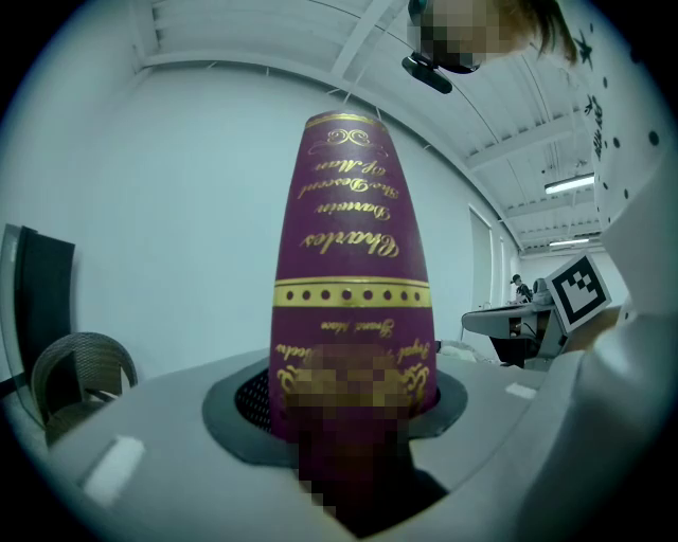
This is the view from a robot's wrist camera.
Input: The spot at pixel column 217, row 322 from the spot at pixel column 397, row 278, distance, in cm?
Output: approximately 85.0 centimeters
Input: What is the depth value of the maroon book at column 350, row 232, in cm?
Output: approximately 6.4 centimeters
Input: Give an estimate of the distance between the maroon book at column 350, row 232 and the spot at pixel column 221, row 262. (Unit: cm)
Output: approximately 80.2 centimeters
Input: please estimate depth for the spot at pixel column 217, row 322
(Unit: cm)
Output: approximately 62.7 centimeters
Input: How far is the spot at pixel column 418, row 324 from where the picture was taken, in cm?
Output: approximately 6.2 centimeters
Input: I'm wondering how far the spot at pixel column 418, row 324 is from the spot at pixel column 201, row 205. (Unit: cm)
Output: approximately 94.8 centimeters
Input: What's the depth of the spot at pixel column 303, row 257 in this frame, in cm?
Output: approximately 6.6 centimeters
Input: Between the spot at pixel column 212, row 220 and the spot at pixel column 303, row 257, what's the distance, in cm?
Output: approximately 84.9 centimeters
